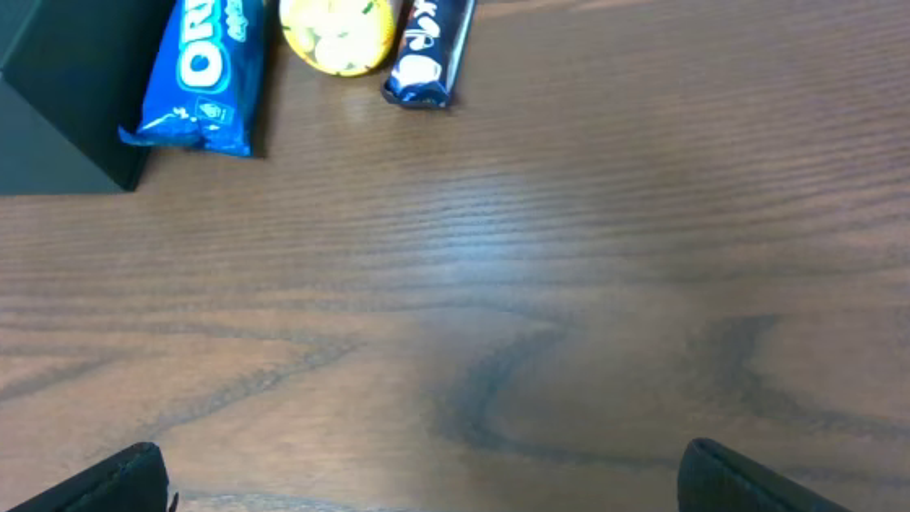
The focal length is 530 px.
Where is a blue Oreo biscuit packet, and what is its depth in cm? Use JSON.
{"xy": [208, 70], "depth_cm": 25.2}
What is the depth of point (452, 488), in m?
0.186
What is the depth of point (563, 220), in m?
0.226
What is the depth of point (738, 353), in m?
0.191
